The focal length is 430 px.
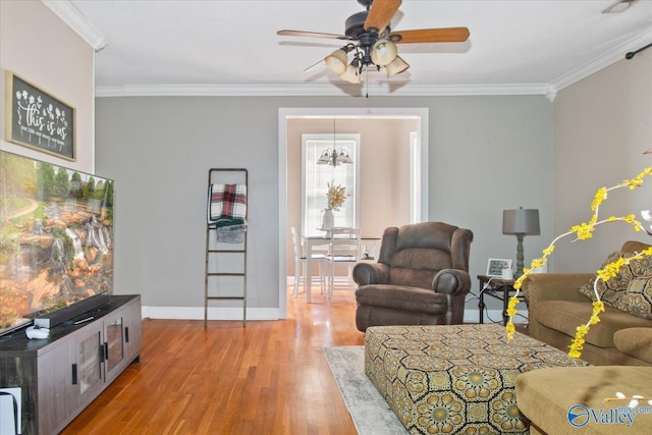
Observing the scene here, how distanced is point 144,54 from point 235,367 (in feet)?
9.55

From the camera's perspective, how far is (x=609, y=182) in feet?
13.2

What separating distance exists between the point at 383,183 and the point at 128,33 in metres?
4.73

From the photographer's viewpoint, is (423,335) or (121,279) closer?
(423,335)

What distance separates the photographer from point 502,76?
4.66 metres

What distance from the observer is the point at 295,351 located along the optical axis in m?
3.79

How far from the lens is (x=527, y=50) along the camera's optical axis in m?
3.95

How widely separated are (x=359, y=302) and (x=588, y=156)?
8.81 feet

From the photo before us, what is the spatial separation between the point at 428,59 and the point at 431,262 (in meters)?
1.98

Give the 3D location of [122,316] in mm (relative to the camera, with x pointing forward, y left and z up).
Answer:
(3150, 1473, -716)

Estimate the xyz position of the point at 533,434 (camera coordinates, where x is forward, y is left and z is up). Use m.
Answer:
(1.93, -0.92, -0.96)

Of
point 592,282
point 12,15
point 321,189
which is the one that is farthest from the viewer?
point 321,189

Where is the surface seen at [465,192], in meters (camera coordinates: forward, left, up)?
(5.00, -1.60, 0.29)

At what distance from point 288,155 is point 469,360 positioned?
18.3ft

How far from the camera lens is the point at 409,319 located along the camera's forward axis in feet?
13.0

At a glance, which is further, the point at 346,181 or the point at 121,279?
the point at 346,181

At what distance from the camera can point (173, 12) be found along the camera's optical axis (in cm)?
319

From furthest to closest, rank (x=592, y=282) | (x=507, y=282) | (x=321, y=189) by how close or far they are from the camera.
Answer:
(x=321, y=189) → (x=507, y=282) → (x=592, y=282)

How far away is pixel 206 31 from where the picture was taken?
350 centimetres

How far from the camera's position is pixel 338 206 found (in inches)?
286

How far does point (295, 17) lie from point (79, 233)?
217 centimetres

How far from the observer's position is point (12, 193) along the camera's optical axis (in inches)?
83.6
